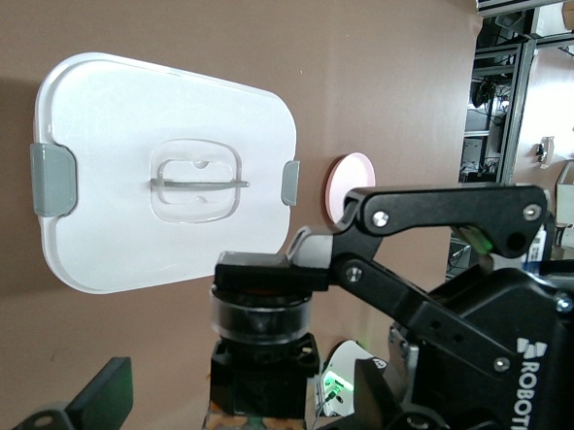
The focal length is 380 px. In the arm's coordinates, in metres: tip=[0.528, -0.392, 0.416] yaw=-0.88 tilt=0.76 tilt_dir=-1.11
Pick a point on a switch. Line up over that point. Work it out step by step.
Switch: pixel (261, 383)
Where the gripper would land: (242, 379)
Offset right in the picture ~ 0.000 m
Offset up in the picture ~ 0.004 m
Picture right, in the arm's axes = (cos(yaw), sin(yaw)) = (cos(-0.88), sin(-0.88)) = (0.637, -0.771)
Picture up, in the arm's axes = (-sin(yaw), cos(yaw)) = (0.771, 0.637)
Move = offset right * picture right + offset up * picture up = 0.000 * (0.637, -0.771) + 0.004 * (0.771, 0.637) = (0.003, 0.003) m
New position = tip + move = (0.528, -0.392) + (0.003, 0.003) = (0.531, -0.389) m
Distance to move = sqrt(0.003**2 + 0.003**2) = 0.004 m
Lined up before the move (within 0.02 m)? 0.004 < 0.02, so yes
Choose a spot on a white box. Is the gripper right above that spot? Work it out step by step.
White box: pixel (166, 184)
Where the gripper would land: (242, 379)
Offset right in the picture ~ 0.099 m, ignoring height (the point only appears left of the landing spot because of the viewpoint)
Offset up in the picture ~ 0.060 m
Picture right, in the arm's axes = (cos(yaw), sin(yaw)) = (cos(-0.88), sin(-0.88)) = (0.637, -0.771)
Picture up, in the arm's axes = (-sin(yaw), cos(yaw)) = (0.771, 0.637)
Move = offset right * picture right + offset up * picture up = 0.099 * (0.637, -0.771) + 0.060 * (0.771, 0.637) = (0.109, -0.038) m
New position = tip + move = (0.528, -0.392) + (0.109, -0.038) = (0.637, -0.430) m
Distance to move = sqrt(0.109**2 + (-0.038)**2) = 0.115 m
Lined up (within 0.02 m)? 0.115 >= 0.02, so no
